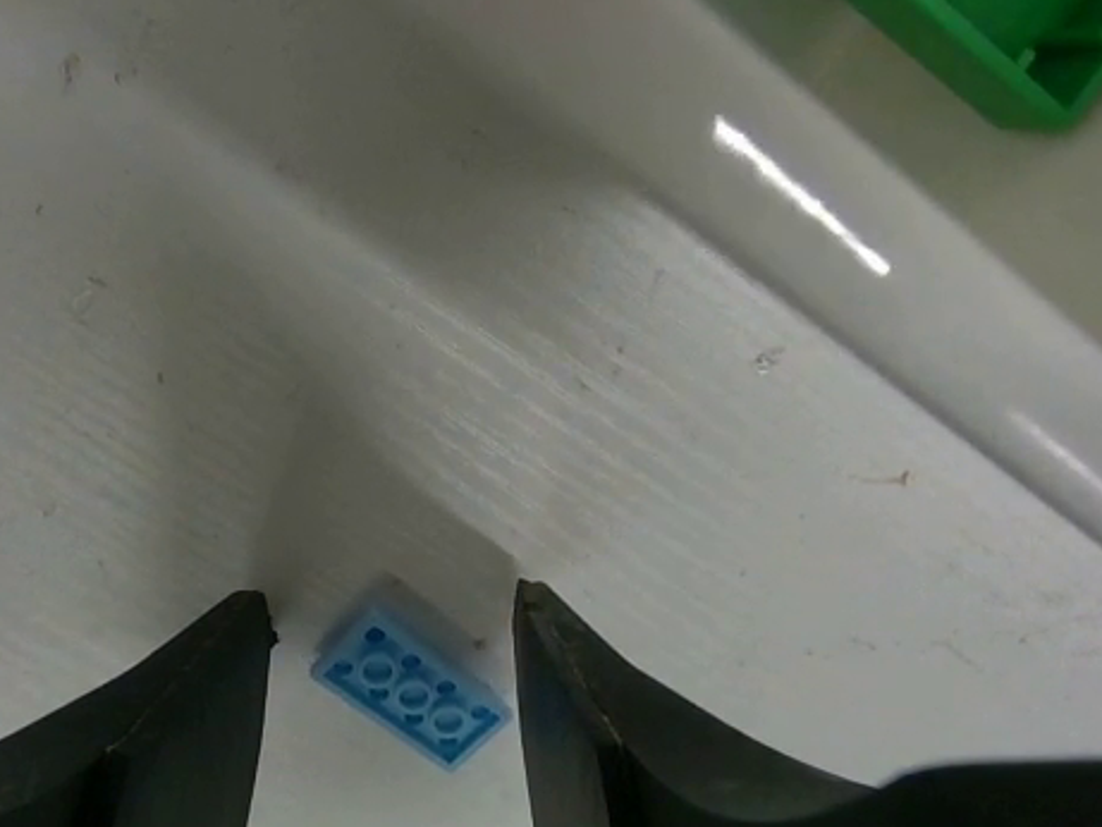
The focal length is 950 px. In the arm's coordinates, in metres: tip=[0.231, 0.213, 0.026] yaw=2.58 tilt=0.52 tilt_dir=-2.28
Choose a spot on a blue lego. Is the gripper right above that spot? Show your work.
Blue lego: pixel (378, 663)
Going straight down, the gripper lands at: (388, 596)
Error right in the image ≈ -0.001 m
Error up in the image ≈ -0.013 m
Image right, in the arm's axes = (cos(yaw), sin(yaw)) = (cos(2.58), sin(2.58)) = (-0.846, 0.533)
Image up, in the arm's axes = (-sin(yaw), cos(yaw)) = (-0.533, -0.846)
Move = error right × image right + error up × image up = -0.001 × (-0.846, 0.533) + (-0.013) × (-0.533, -0.846) = (0.008, 0.010) m
Target = tip + move = (0.231, 0.213) + (0.008, 0.010) = (0.239, 0.223) m
Distance to move = √(0.008² + 0.010²) = 0.013 m
Lined up (within 0.02 m)? 0.013 < 0.02, so yes
